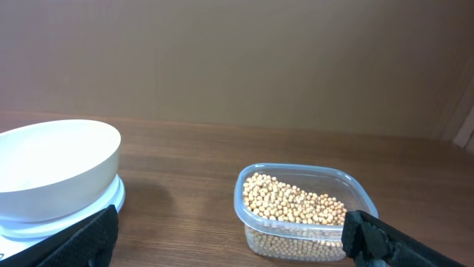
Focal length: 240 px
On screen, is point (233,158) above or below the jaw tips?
above
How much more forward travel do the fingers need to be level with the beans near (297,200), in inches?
6.9 inches
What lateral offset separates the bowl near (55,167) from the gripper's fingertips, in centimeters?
left 27.3 centimeters
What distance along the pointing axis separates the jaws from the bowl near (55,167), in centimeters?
23.1 centimeters
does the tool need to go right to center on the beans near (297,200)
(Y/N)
Y
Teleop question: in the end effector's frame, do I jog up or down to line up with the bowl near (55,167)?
down
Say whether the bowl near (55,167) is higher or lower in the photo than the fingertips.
higher
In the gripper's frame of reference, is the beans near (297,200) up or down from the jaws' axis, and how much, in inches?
down 5.4 inches
